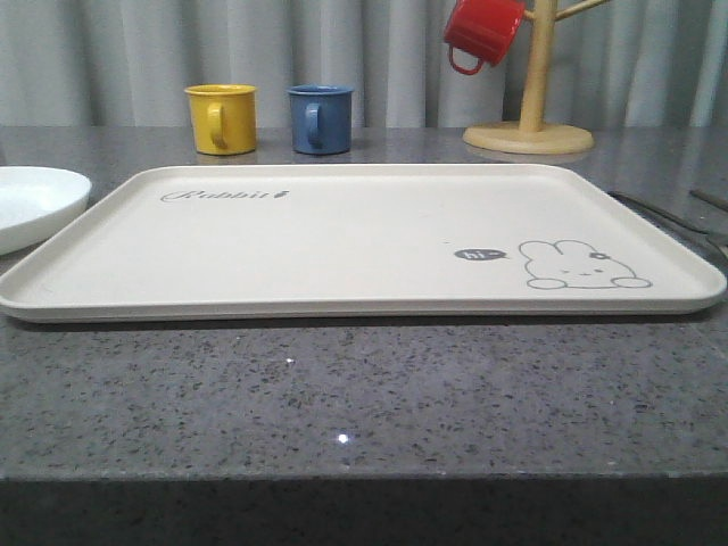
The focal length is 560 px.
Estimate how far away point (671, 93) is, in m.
0.838
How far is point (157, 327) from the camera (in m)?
0.273
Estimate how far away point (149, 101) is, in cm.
76.2
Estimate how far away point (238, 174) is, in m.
0.503
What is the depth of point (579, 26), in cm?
77.0
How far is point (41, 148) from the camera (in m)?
0.779
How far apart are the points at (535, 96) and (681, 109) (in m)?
0.319
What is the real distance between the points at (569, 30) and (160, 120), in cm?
56.3
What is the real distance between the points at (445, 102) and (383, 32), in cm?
13.0
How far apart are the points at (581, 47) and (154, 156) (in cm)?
61.9
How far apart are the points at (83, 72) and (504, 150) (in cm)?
57.9
